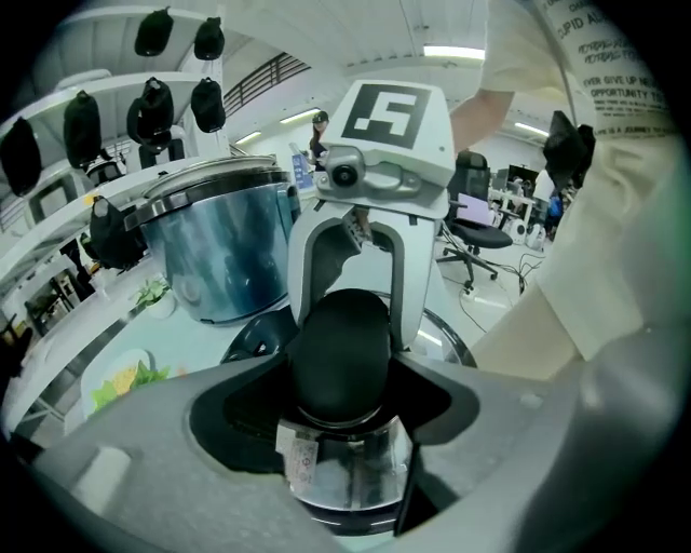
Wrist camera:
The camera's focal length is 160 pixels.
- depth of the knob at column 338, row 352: 3.9 inches.
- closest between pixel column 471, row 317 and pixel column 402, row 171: Pixel column 402, row 171.
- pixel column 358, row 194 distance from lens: 4.5 inches.
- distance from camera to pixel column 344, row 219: 4.9 inches.
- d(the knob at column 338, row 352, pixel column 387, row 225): 3.6 inches.
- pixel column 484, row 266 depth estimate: 50.4 inches.
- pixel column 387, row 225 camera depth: 4.3 inches.
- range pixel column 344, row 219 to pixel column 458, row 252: 71.2 inches.
